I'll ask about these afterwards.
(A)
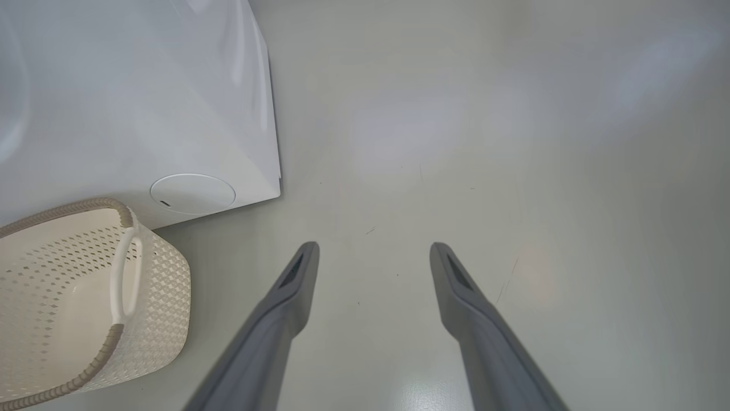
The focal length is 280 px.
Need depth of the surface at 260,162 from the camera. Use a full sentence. The surface at 260,162 has a depth from the camera of 37.7cm.
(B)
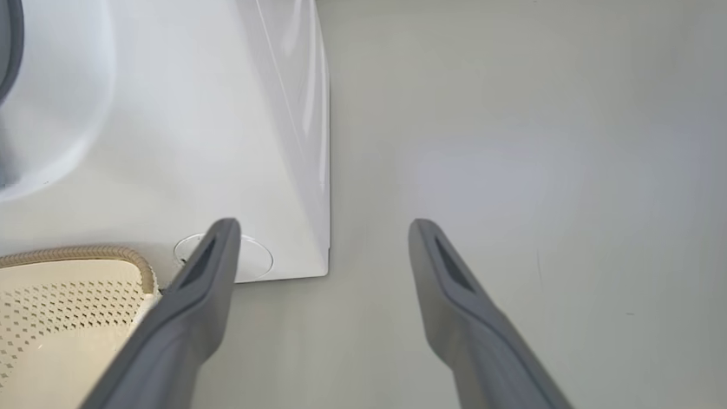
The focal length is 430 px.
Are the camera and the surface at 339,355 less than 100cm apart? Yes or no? yes
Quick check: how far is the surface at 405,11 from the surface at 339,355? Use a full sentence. As the crow flies, the surface at 405,11 to the surface at 339,355 is 70.2cm.
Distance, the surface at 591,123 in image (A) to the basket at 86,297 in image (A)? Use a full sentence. From the surface at 591,123 in image (A) to the basket at 86,297 in image (A) it is 83.9cm.
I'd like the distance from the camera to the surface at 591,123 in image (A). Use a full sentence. Measured from the camera, the surface at 591,123 in image (A) is 42.8cm away.
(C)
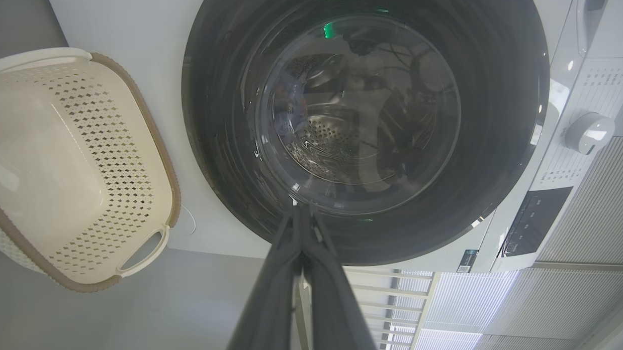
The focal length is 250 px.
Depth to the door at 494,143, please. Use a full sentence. From the lens, the door at 494,143 is about 29.8cm away.
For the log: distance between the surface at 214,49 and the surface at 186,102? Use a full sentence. The direct distance between the surface at 214,49 and the surface at 186,102 works out to 8.2cm.
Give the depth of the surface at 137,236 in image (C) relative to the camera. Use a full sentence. From the lens, the surface at 137,236 in image (C) is about 38.2cm away.
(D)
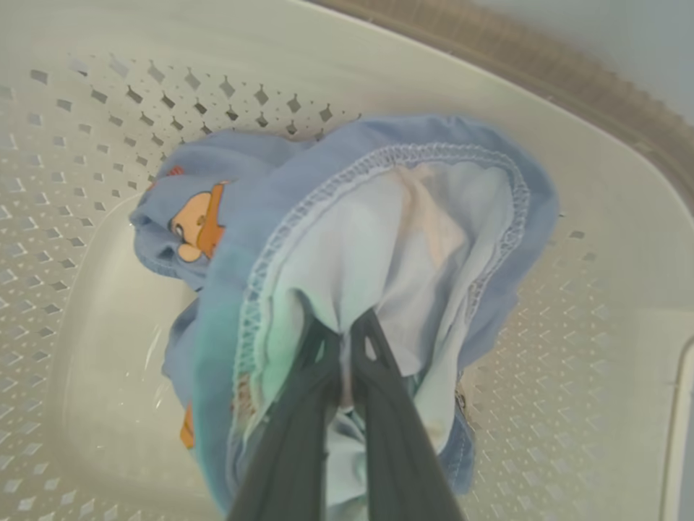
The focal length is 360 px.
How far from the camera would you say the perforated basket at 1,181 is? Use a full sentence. The z-distance from the camera to the perforated basket at 1,181 is 12.0cm.
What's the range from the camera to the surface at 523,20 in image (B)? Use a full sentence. The surface at 523,20 in image (B) appears at a camera distance of 78.4cm.
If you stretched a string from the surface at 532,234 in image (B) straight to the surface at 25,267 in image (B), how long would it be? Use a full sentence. The real-world distance between the surface at 532,234 in image (B) and the surface at 25,267 in image (B) is approximately 55.1cm.
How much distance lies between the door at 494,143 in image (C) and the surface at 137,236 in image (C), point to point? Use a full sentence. In the real scene, the door at 494,143 in image (C) and the surface at 137,236 in image (C) are separated by 53.4cm, point to point.
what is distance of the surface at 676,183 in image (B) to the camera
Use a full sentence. The surface at 676,183 in image (B) is at a depth of 51.8cm.
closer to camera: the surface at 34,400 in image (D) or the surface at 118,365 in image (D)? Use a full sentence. Comparing the surface at 34,400 in image (D) and the surface at 118,365 in image (D), the smaller distance from the camera belongs to the surface at 34,400 in image (D).
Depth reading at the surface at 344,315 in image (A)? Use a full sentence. The surface at 344,315 in image (A) is at a depth of 35.1cm.
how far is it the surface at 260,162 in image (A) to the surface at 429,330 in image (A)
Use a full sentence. The estimated distance from the surface at 429,330 in image (A) to the surface at 260,162 in image (A) is 30.3cm.
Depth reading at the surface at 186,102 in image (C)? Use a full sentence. The distance from the camera to the surface at 186,102 in image (C) comes out to 31.6cm.
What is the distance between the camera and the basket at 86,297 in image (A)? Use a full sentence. Along the camera's viewing axis, the basket at 86,297 in image (A) is 41.6cm out.
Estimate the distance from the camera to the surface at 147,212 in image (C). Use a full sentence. The camera is separated from the surface at 147,212 in image (C) by 41.3cm.
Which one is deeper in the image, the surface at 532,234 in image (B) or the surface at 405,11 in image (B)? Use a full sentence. Measured from the camera, the farther of the surface at 405,11 in image (B) and the surface at 532,234 in image (B) is the surface at 405,11 in image (B).
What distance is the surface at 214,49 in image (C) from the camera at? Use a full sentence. The surface at 214,49 in image (C) appears at a camera distance of 27.8cm.
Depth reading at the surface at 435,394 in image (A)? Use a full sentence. The camera sees the surface at 435,394 in image (A) at a depth of 29.6cm.
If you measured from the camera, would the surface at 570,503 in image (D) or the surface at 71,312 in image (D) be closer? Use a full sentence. Out of the surface at 570,503 in image (D) and the surface at 71,312 in image (D), closest to the camera is the surface at 570,503 in image (D).
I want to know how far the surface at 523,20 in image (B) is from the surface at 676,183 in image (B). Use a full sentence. Taking depth into account, the surface at 523,20 in image (B) and the surface at 676,183 in image (B) are 41.4cm apart.
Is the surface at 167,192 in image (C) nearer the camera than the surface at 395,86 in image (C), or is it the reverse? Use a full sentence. Measured from the camera, the closer of the surface at 167,192 in image (C) and the surface at 395,86 in image (C) is the surface at 395,86 in image (C).
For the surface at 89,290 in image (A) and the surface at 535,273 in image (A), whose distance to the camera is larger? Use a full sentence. Of the pair the surface at 89,290 in image (A) and the surface at 535,273 in image (A), the one farther out is the surface at 89,290 in image (A).
